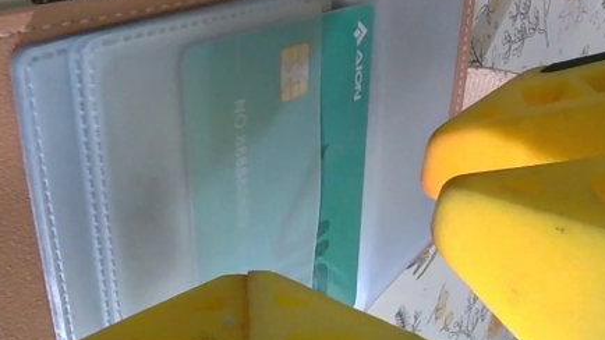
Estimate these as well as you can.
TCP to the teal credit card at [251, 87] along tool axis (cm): 2.9
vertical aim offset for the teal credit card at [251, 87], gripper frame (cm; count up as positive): 2.8
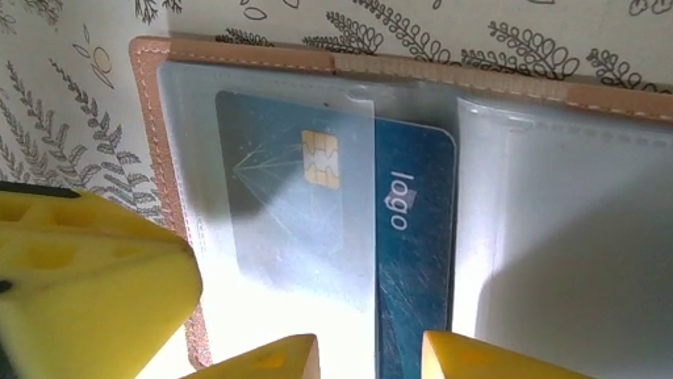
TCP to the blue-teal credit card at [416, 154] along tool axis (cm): 1.8
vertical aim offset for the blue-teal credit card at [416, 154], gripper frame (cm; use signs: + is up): 3.2
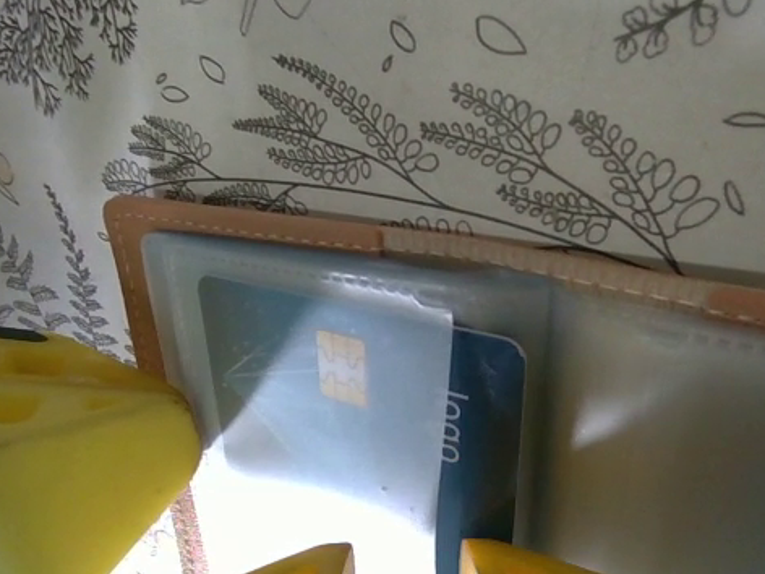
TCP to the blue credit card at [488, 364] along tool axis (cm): 0.7
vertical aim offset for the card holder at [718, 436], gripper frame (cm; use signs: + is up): 2.7
